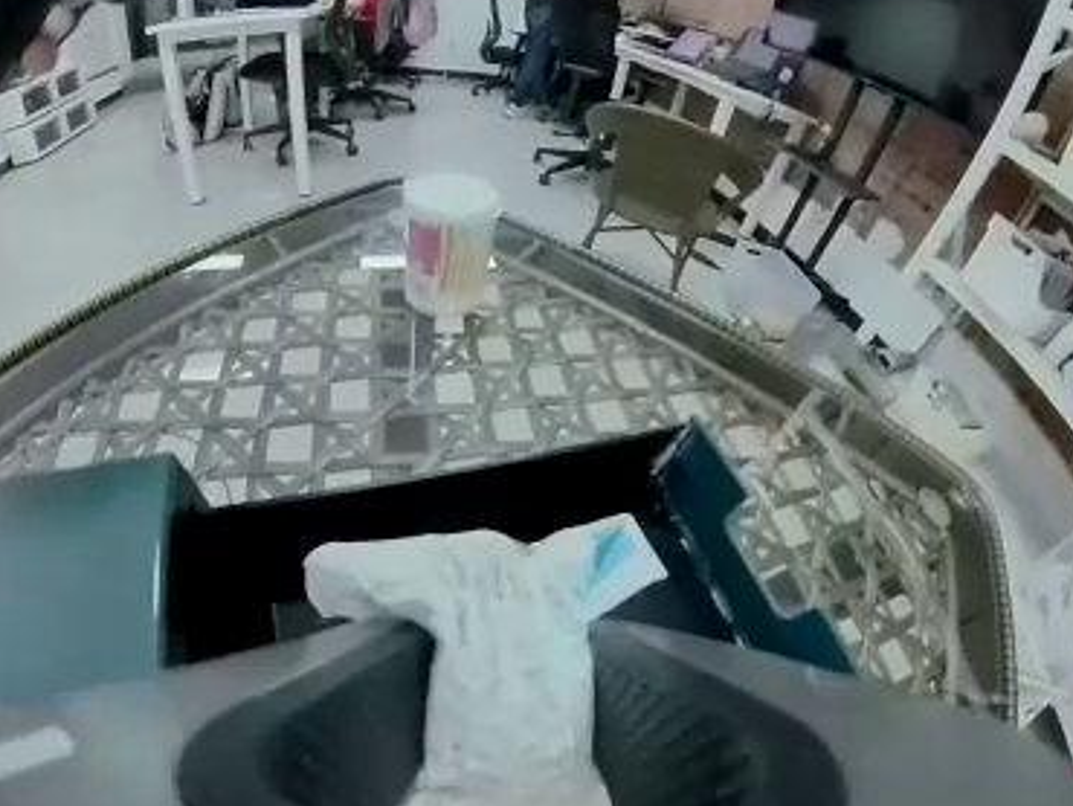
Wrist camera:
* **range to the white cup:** 9.2 in
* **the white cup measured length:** 3.4 in
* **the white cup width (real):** 2.0 in
